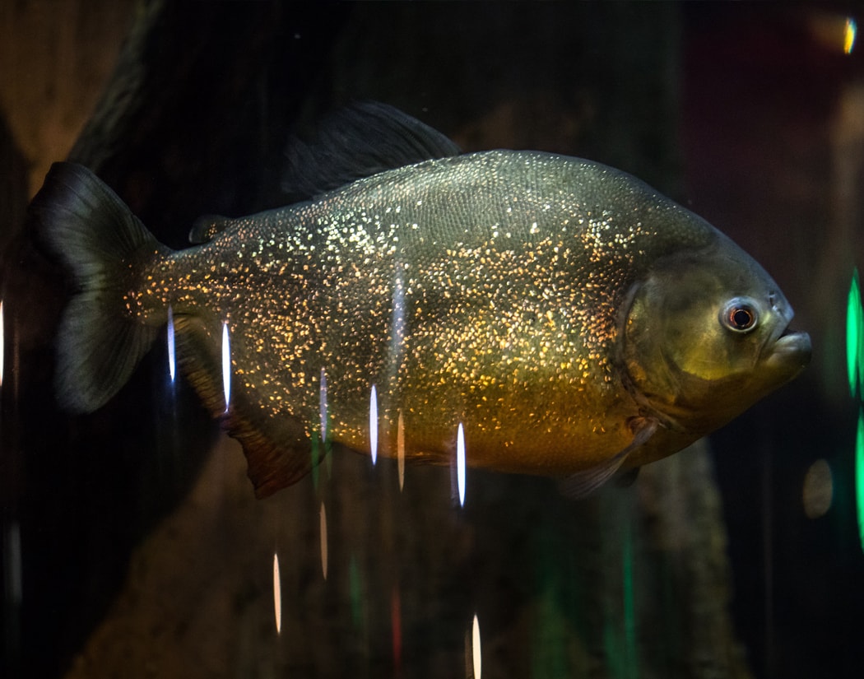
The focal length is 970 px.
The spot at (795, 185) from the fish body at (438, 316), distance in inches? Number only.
8.5

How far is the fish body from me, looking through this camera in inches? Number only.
12.1

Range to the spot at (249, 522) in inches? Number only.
15.3

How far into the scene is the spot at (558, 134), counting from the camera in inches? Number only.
16.2

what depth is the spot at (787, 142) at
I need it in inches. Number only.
17.1

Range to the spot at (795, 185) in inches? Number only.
17.3

